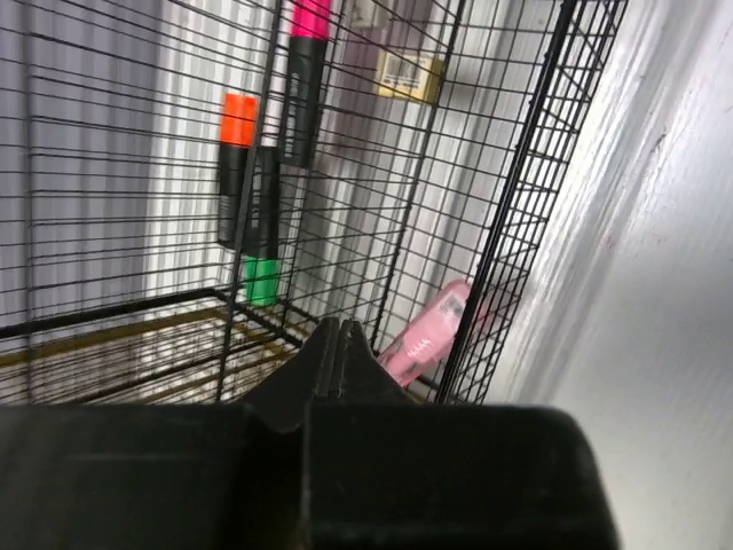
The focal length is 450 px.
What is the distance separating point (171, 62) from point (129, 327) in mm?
240

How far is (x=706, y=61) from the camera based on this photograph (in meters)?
0.193

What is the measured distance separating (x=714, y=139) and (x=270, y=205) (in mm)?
235

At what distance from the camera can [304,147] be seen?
0.891ft

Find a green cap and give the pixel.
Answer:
(260, 281)

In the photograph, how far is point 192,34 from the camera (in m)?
0.370

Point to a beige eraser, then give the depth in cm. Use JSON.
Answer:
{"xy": [409, 75], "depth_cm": 22.9}

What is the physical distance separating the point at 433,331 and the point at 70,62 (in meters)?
0.386

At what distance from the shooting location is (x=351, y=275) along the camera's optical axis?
319mm

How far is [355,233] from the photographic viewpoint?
312 mm

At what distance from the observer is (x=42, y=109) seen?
14.89 inches

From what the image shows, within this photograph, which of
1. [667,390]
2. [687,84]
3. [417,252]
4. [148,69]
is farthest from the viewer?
[148,69]

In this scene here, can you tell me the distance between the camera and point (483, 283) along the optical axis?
0.149 metres

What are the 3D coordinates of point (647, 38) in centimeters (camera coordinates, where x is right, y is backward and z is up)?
(13.3, -20.4, 11.0)

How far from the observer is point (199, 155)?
1.269 feet

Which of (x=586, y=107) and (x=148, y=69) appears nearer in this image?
(x=586, y=107)

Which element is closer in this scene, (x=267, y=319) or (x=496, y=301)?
(x=496, y=301)

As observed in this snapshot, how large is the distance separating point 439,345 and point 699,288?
0.123m

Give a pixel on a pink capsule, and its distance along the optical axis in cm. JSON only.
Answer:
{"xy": [430, 338], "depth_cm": 23.6}

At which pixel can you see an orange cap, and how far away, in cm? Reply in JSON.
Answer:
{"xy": [239, 115], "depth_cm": 29.3}

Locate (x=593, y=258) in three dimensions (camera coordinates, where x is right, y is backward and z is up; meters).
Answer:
(0.121, -0.230, 0.011)

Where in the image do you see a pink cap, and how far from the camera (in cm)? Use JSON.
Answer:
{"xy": [307, 17], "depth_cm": 25.0}
